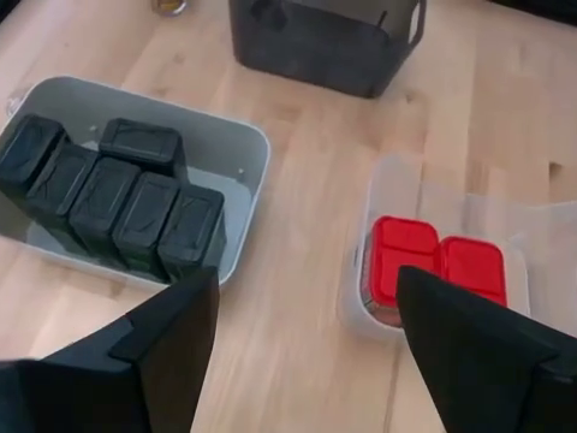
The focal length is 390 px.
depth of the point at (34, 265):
314 mm
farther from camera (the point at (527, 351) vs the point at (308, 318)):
the point at (308, 318)
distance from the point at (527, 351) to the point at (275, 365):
274 mm
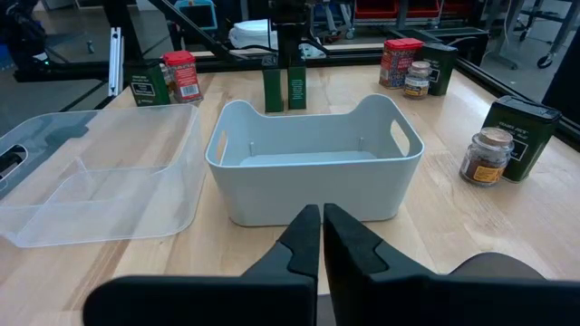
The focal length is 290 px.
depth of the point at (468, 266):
167 mm
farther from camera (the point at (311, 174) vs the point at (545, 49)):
the point at (545, 49)
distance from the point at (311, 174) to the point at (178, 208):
135 mm
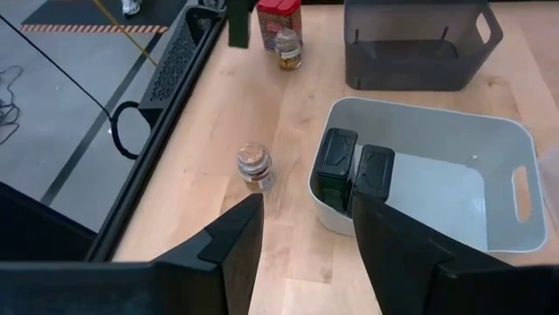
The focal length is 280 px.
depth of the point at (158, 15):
2388 mm
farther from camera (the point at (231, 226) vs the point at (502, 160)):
the point at (502, 160)
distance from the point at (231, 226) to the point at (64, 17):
3487 mm
